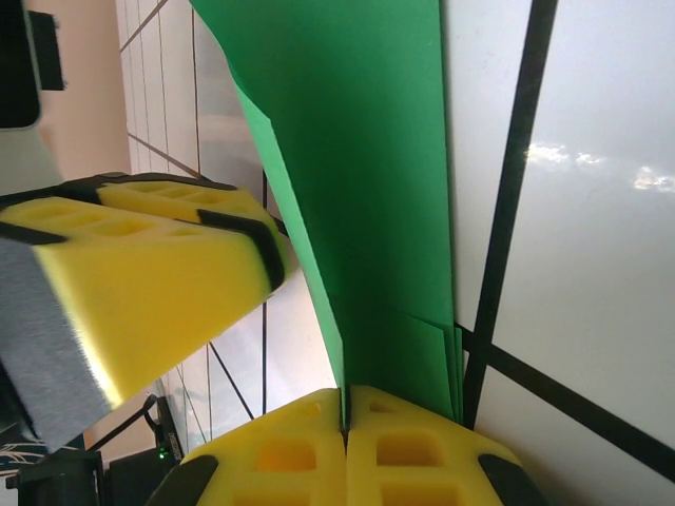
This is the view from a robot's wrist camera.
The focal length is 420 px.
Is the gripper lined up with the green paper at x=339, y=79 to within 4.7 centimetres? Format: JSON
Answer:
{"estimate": false}
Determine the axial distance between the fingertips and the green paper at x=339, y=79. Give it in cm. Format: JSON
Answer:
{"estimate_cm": 2.4}
